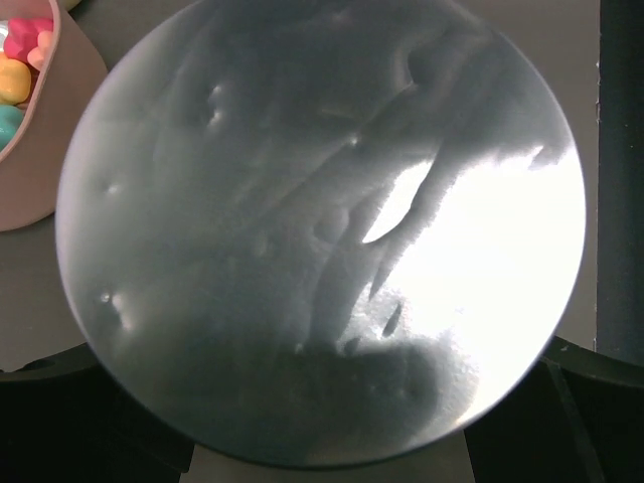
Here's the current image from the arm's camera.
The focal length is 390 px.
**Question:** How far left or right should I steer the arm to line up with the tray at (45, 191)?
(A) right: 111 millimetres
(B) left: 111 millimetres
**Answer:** (B)

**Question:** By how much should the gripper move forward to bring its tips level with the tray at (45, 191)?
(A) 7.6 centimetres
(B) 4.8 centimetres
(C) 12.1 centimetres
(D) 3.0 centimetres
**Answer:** (D)

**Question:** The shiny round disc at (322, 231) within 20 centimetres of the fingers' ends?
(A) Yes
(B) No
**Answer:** (A)

